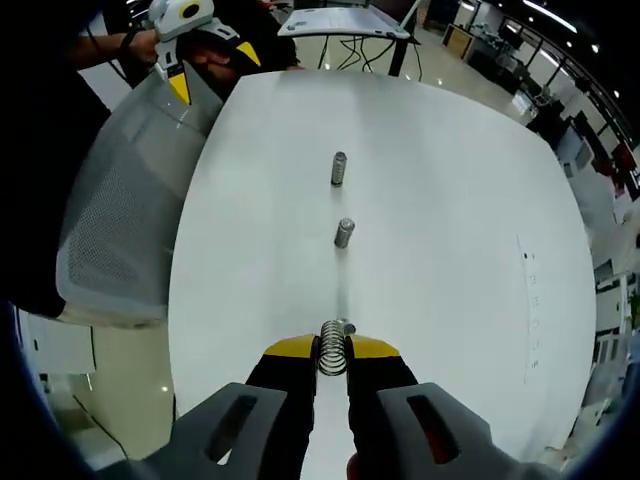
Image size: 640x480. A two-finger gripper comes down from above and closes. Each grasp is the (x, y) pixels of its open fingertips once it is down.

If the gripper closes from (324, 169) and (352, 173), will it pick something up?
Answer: Yes

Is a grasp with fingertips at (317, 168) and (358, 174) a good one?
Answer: Yes

